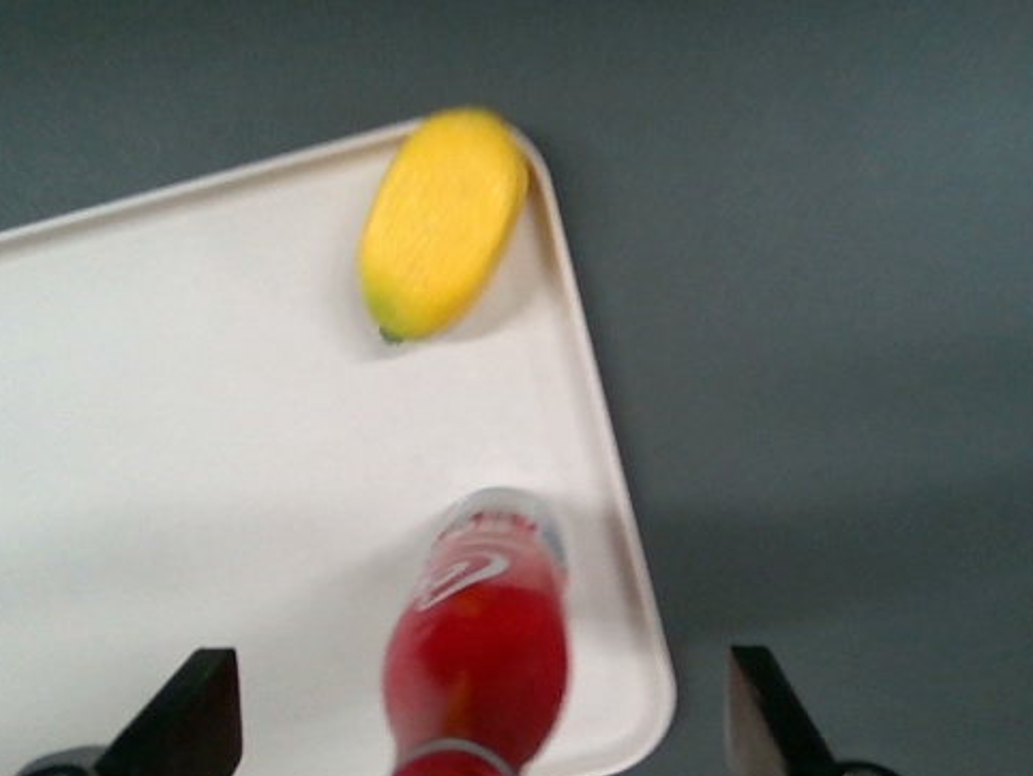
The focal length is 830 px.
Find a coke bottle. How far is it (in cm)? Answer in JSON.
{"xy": [472, 689], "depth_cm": 17.1}
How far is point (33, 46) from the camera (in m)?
0.31
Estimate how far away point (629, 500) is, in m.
0.32
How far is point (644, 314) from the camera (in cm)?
32.0
